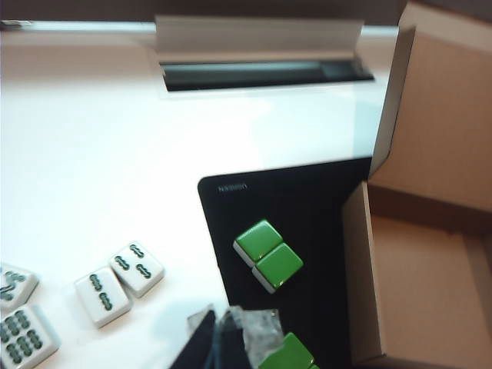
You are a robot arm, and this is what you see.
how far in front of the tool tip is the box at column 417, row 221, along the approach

~30.6 centimeters

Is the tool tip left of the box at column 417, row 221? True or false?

true

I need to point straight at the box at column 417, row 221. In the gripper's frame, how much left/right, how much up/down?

21.6 centimeters right; 17.6 centimeters down

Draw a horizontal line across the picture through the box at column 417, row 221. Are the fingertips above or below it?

below

